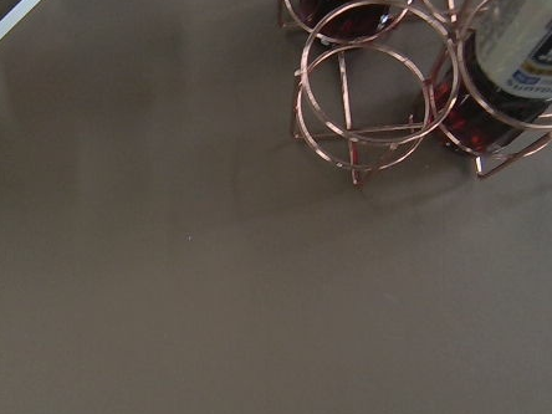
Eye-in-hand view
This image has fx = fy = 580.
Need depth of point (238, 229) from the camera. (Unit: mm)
From the viewpoint of this photo, point (238, 229) is 437 mm away.
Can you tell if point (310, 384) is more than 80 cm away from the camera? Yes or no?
no
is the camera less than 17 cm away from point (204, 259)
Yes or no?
no
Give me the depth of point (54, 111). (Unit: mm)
From the viewpoint of this photo, point (54, 111) is 454 mm away.
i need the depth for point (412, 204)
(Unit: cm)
Along the camera's viewing axis, point (412, 204) is 44.5 cm out.
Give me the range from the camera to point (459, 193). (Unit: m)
Seen from the camera, point (459, 193) lies at a depth of 0.448 m.
